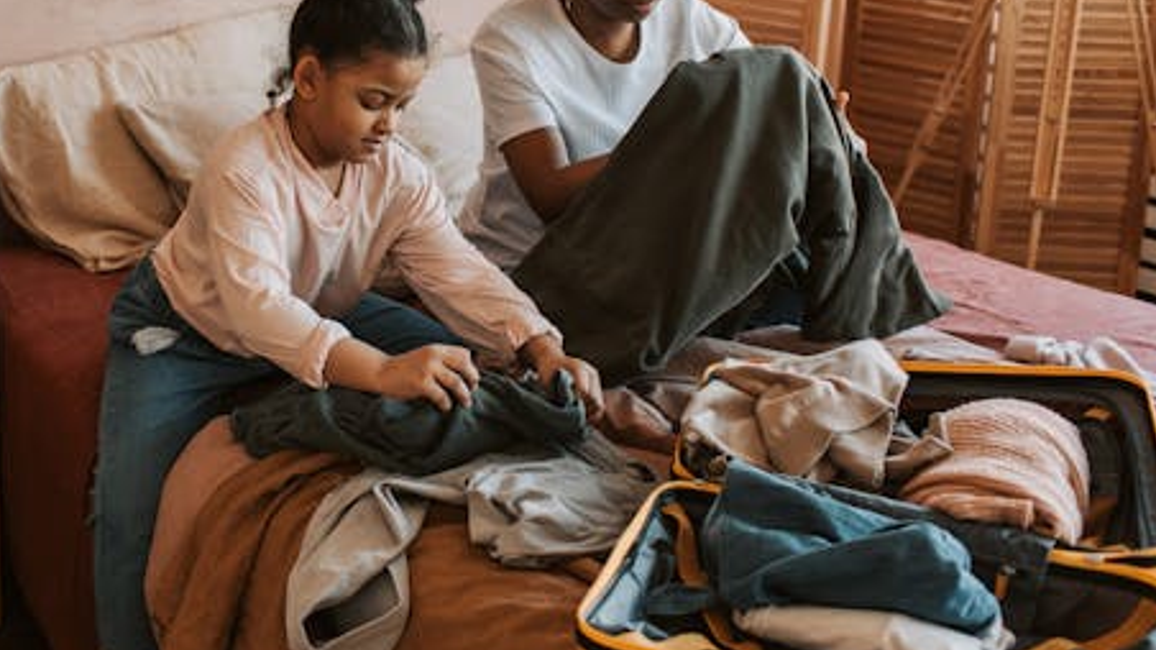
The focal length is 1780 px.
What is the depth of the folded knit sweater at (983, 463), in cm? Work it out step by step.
Endpoints: (904, 483), (1085, 526)
Actual size ≈ 17.9 cm
Size in pixels = sqrt((1085 - 904)^2 + (526 - 483)^2) = 186 px
Depth = focal length * actual size / size in pixels = 1780 * 17.9 / 186 = 171.3 cm
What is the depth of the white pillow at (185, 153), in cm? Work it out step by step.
Endpoints: (118, 105), (268, 105)
Actual size ≈ 23.3 cm
Size in pixels = 268 - 118 = 150 px
Depth = focal length * actual size / size in pixels = 1780 * 23.3 / 150 = 276.5 cm
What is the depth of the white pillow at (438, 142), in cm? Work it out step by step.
Endpoints: (447, 50), (456, 217)
Actual size ≈ 27.8 cm
Size in pixels = sqrt((456 - 447)^2 + (217 - 50)^2) = 167 px
Depth = focal length * actual size / size in pixels = 1780 * 27.8 / 167 = 296.3 cm
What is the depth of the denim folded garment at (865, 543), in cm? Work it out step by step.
Endpoints: (700, 530), (1001, 612)
Actual size ≈ 26.1 cm
Size in pixels = sqrt((1001 - 700)^2 + (612 - 530)^2) = 312 px
Depth = focal length * actual size / size in pixels = 1780 * 26.1 / 312 = 148.9 cm
